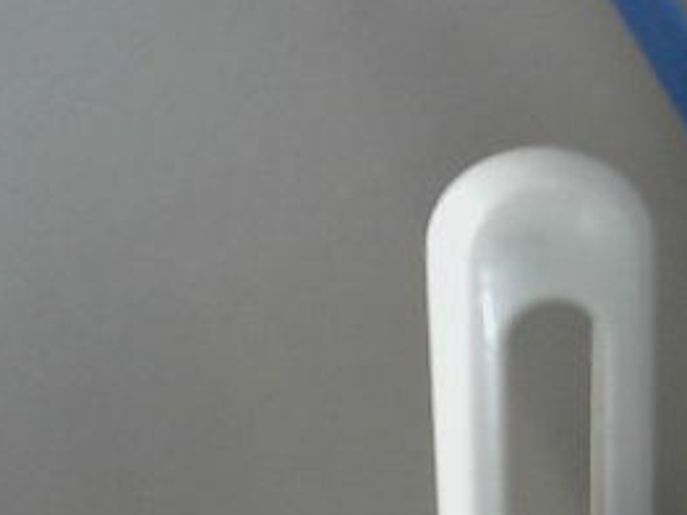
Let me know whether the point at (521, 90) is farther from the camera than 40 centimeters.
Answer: Nope
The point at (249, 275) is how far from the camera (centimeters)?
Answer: Depth: 24.4 centimeters.
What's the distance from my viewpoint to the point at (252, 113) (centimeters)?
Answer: The point at (252, 113) sits about 24.9 centimeters away.
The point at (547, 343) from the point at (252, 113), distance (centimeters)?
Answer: Looks like 8.2 centimeters.
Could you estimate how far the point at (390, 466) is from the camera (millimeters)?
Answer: That's 228 millimeters.
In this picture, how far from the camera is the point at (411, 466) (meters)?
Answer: It's roughly 0.226 meters from the lens.
